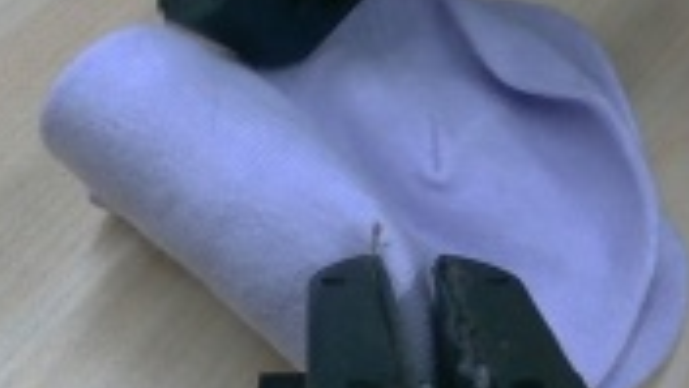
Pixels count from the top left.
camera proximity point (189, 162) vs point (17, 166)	point (189, 162)
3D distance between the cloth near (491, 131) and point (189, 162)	6 cm
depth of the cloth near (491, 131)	14 cm
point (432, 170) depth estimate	13 cm
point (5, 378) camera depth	13 cm
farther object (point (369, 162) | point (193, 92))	point (369, 162)
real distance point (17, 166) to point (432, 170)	8 cm
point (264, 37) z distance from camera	12 cm
